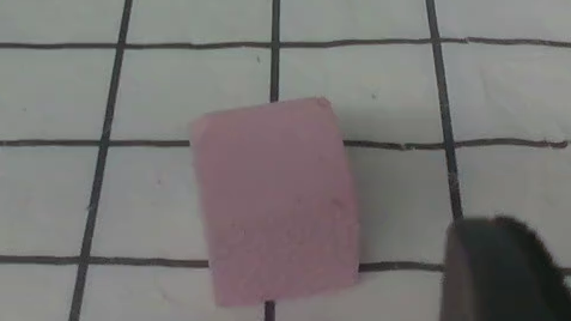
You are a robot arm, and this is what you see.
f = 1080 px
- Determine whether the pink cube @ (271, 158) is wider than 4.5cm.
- Nope
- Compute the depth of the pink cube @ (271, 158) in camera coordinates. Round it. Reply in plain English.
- Depth: 26cm.
